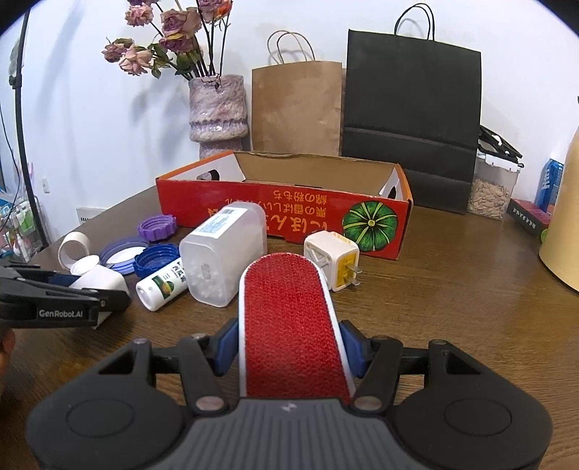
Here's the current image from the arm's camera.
[INFO] est. distance the red lint brush seen at x=289, y=325 to the black bag seen at x=412, y=127: 43.5 centimetres.
[INFO] the black bag seen at x=412, y=127 observed depth: 39.5 centimetres.
[INFO] the seed jar seen at x=490, y=192 / the brown paper bag seen at x=296, y=105 distance: 42.2 centimetres.
[INFO] point x=479, y=187 vs the brown paper bag seen at x=296, y=105 farther: The brown paper bag seen at x=296, y=105.
[INFO] spatial distance the cream plug adapter seen at x=330, y=259 to point x=206, y=247: 10.0 centimetres.
[INFO] sensor-to-point x=322, y=312 distance: 13.0 centimetres.
[INFO] the cream plug adapter seen at x=330, y=259 depth (from camera): 22.2 centimetres.
